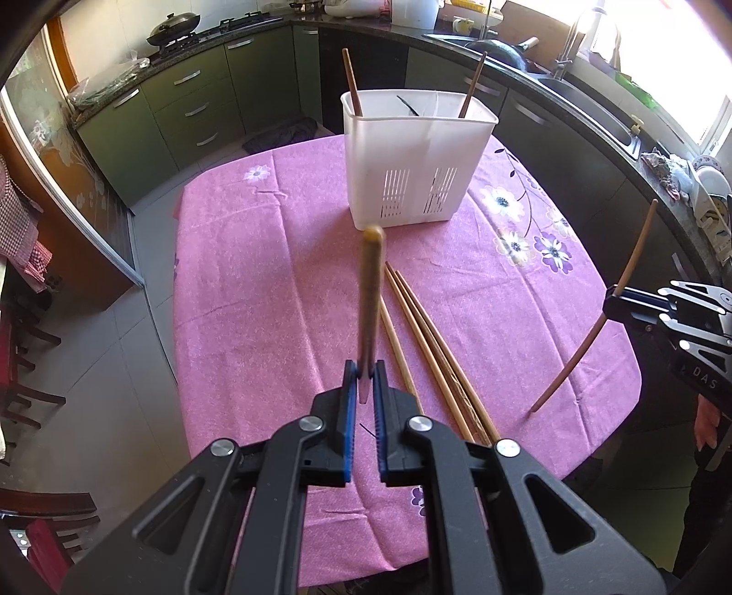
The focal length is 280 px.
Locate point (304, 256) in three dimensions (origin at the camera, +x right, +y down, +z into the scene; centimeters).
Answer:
(-6.8, -5.2, 31.9)

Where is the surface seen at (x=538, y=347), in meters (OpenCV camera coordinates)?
(0.205, 0.054, 0.280)

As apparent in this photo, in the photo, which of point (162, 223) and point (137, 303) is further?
point (162, 223)

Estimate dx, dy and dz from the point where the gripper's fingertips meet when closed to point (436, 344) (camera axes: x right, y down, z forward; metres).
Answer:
(0.075, 0.009, 0.146)

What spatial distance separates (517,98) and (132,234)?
189.9 cm

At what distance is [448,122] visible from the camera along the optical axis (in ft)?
0.661

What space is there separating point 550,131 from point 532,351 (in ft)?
2.151

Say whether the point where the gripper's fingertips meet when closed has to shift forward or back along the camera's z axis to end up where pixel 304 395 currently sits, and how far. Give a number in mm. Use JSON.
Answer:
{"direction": "forward", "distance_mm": 125}

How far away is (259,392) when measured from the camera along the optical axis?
0.254 metres

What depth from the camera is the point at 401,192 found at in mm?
282

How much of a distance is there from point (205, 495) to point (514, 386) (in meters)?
0.298

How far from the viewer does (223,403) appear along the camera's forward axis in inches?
9.70

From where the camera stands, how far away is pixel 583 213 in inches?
23.41

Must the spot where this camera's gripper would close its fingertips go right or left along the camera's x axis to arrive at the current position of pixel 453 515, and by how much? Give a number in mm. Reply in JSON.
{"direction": "right", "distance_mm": 20}

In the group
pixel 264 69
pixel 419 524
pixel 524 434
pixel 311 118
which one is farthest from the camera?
pixel 311 118

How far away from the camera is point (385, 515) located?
20.7 cm

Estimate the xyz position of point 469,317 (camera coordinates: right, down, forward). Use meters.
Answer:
(0.117, 0.019, 0.294)

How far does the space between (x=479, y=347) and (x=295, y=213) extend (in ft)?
0.904

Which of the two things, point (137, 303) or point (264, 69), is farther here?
point (264, 69)

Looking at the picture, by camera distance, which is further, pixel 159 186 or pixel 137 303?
pixel 159 186

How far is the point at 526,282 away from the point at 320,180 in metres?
0.314

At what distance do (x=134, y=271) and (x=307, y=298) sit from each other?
1.269 meters

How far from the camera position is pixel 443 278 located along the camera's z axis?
1.029ft

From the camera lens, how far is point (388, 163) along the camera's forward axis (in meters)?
0.241

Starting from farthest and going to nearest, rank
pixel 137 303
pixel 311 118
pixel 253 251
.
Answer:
pixel 311 118
pixel 137 303
pixel 253 251

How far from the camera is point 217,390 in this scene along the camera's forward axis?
25.1 centimetres

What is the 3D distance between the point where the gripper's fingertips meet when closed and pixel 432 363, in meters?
0.157
